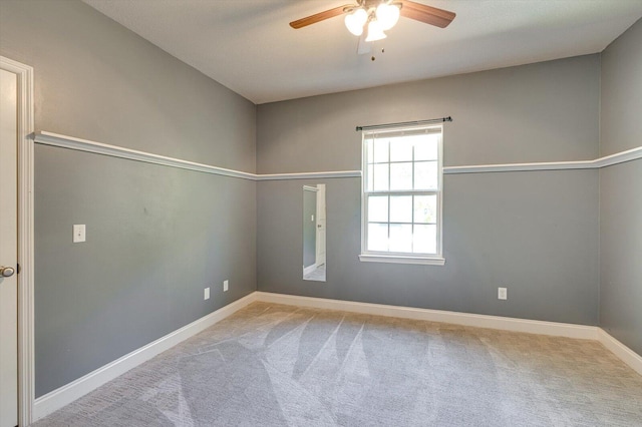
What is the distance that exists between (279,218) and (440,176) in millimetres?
2094

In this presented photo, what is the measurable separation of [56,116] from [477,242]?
148 inches

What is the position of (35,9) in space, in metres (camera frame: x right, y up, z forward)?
(-1.75, 1.25, 1.78)

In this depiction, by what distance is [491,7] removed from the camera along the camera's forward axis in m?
2.10

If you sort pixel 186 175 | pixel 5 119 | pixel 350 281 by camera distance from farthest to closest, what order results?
pixel 350 281
pixel 186 175
pixel 5 119

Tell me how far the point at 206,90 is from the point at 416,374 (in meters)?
3.39

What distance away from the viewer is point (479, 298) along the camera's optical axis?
3.15 meters

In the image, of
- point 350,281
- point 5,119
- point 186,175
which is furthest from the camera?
point 350,281

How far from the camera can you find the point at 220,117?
3.38m

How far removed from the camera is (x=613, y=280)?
259 centimetres

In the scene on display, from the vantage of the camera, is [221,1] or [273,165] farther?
[273,165]

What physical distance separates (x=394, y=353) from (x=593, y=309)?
79.6 inches

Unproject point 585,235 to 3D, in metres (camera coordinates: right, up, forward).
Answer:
(2.57, -0.21, 2.83)

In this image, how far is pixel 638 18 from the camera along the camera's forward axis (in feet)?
7.34

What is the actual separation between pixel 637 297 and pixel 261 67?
385 centimetres

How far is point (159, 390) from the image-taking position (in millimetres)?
2062

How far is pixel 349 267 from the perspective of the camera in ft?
11.9

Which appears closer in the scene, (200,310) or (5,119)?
(5,119)

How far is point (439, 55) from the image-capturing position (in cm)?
278

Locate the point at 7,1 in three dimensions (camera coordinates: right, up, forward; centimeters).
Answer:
(-178, 121, 166)

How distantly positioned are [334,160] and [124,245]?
2.39m

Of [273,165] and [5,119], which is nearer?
[5,119]

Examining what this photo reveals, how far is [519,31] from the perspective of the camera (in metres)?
2.39
